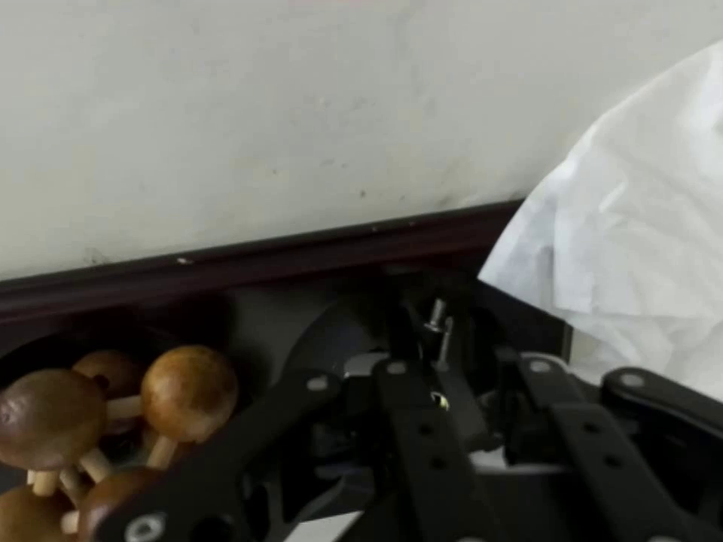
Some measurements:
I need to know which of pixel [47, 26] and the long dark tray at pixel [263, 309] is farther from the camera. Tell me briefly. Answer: Probably the long dark tray at pixel [263, 309].
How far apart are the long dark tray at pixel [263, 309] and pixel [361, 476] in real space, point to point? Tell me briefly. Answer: approx 7.5 centimetres
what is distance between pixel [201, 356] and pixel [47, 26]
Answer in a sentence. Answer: My estimate is 8.4 centimetres.
